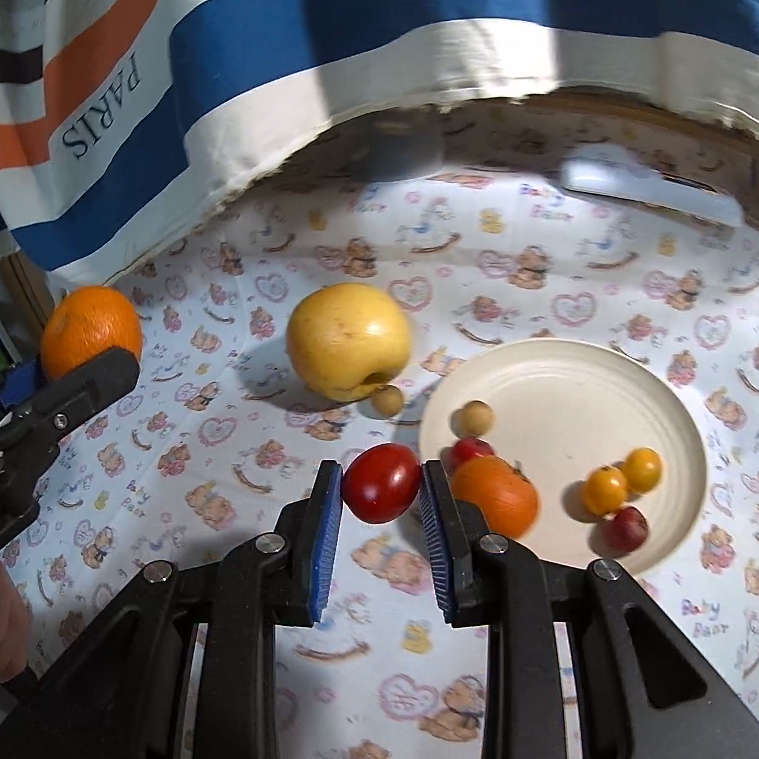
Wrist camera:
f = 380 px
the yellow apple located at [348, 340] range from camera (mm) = 239
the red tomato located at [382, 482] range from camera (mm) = 113
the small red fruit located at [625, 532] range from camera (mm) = 157
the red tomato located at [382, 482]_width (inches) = 1.1
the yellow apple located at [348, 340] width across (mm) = 83
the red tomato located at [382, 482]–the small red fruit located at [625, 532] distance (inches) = 5.7
